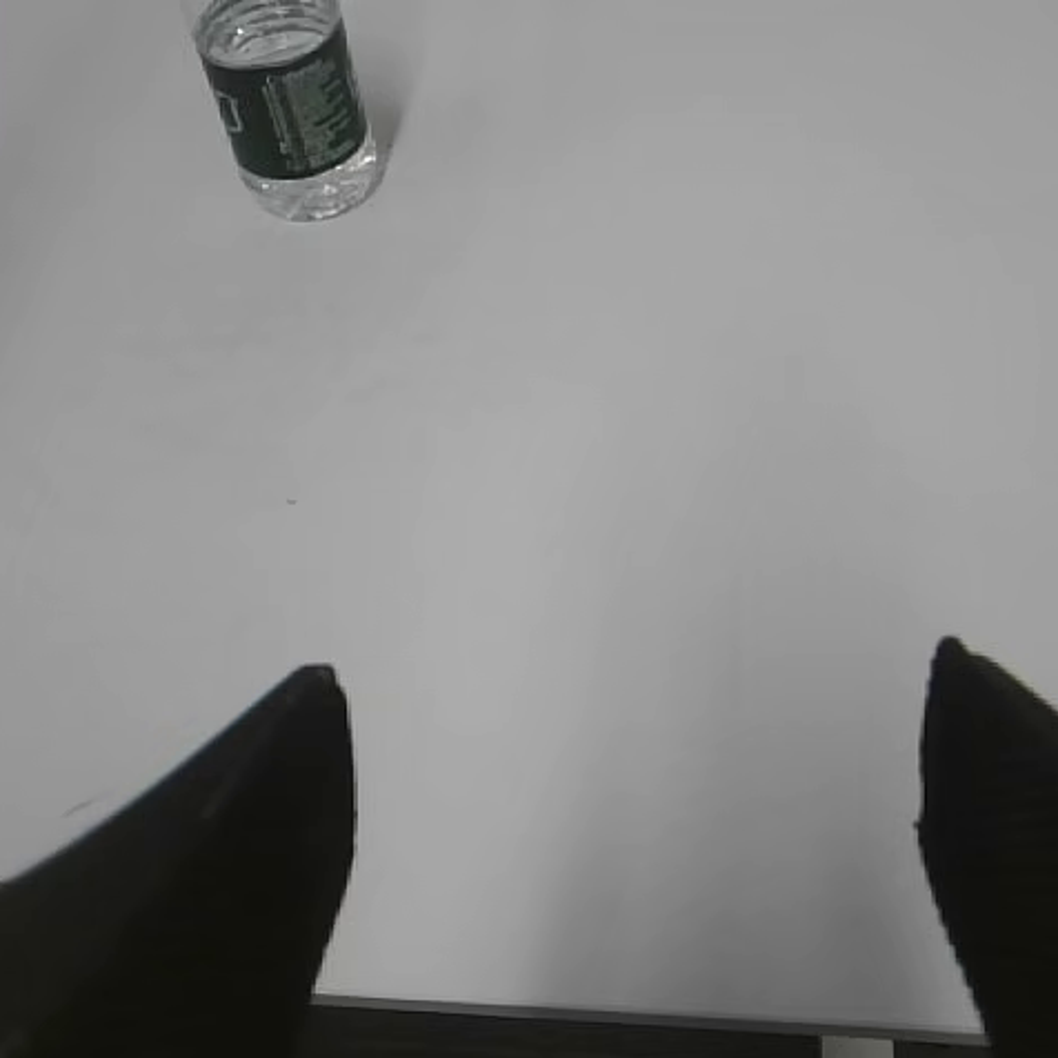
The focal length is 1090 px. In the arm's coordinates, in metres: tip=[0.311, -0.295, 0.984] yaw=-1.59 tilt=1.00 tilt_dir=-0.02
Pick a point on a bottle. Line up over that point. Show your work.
Bottle: at (274, 56)
Where the gripper would land: (619, 1002)
Offset right in the image ≈ -0.126 m
Offset up in the image ≈ 0.314 m
Image right, in the arm's axes = (cos(yaw), sin(yaw)) = (cos(-1.59), sin(-1.59)) = (-0.019, -1.000)
Image up, in the arm's axes = (-sin(yaw), cos(yaw)) = (1.000, -0.019)
Move = offset right × image right + offset up × image up = -0.126 × (-0.019, -1.000) + 0.314 × (1.000, -0.019) = (0.316, 0.120) m
Goal = tip + move = (0.311, -0.295) + (0.316, 0.120) = (0.627, -0.175) m
Distance to move = √(0.316² + 0.120²) = 0.338 m
Lined up before the move (within 0.02 m)? 0.338 ≥ 0.02, so no
